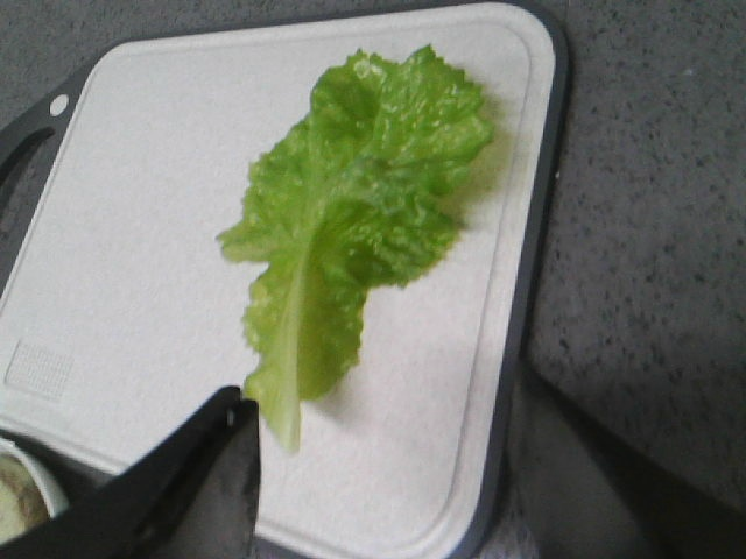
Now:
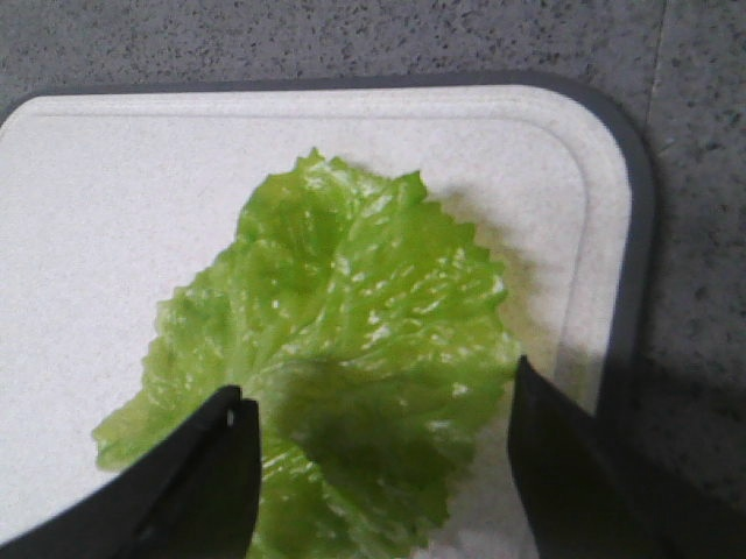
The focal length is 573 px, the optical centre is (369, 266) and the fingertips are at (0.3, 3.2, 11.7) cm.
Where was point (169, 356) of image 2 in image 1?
[260, 195]
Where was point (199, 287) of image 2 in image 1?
[278, 150]
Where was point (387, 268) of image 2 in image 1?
[412, 101]
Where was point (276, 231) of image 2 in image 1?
[338, 99]
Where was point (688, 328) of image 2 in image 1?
[587, 130]
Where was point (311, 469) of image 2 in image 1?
[369, 234]
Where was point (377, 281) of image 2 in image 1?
[406, 111]
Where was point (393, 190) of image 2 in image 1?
[415, 60]
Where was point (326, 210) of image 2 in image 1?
[368, 89]
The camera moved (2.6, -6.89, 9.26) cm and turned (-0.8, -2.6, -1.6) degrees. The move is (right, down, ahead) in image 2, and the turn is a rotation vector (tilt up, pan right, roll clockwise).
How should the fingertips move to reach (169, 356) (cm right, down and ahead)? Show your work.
Match in image 1: (260, 195)
Lens distortion: small
Corrected for the turn = (260, 195) rotated by (0.8, 2.6, 1.6) degrees = (289, 185)
Disparity in y = 185 − 356 = -171 px
Pixels from centre = 185 − 266 = -81 px
Depth = (focal length × move down − pixels from centre × move ahead) / disparity = (573 × (-6.89) − (-81) × 9.26) / (-171) = (-3947.97 − (-750.06)) / (-171) = -3197.91 / (-171) = 18.7 cm
Right of the camera = (x − centre x) × depth / focal length = (169 − 369) × 18.7 / 573 = -6.5 cm
Down from the camera = (y − centre y) × depth / focal length = (356 − 266) × 18.7 / 573 = 2.9 cm
Offset = (right, down, depth) − fingertips = (-6.5, 2.9, 18.7) − (0.3, 3.2, 11.7) = (-6.8, -0.3, 7.0) cm
Between the fingers? no
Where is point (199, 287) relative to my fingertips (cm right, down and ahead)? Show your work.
Match in image 1: (278, 150)
Lens distortion: small
Corrected for the turn = (278, 150) rotated by (0.8, 2.6, 1.6) degrees = (308, 140)
Disparity in y = 140 − 287 = -147 px
Pixels from centre = 140 − 266 = -126 px
Depth = (focal length × move down − pixels from centre × move ahead) / disparity = (573 × (-6.89) − (-126) × 9.26) / (-147) = (-3947.97 − (-1166.76)) / (-147) = -2781.21 / (-147) = 18.9 cm
Right of the camera = (x − centre x) × depth / focal length = (199 − 369) × 18.9 / 573 = -5.6 cm
Down from the camera = (y − centre y) × depth / focal length = (287 − 266) × 18.9 / 573 = 0.7 cm
Offset = (right, down, depth) − fingertips = (-5.6, 0.7, 18.9) − (0.3, 3.2, 11.7) = (-5.9, -2.5, 7.2) cm
Between the fingers? no
